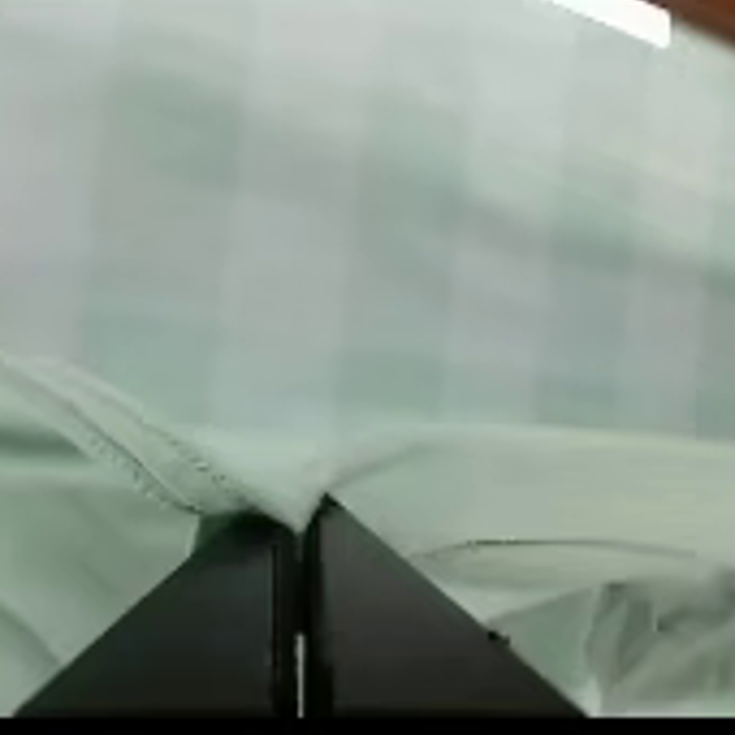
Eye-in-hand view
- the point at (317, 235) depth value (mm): 301
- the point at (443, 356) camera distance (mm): 326
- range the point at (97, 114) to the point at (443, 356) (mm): 127
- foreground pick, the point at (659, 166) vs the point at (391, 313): point at (391, 313)
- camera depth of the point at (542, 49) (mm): 350
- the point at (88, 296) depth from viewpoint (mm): 264
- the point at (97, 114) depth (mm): 267
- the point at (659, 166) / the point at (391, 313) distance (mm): 129
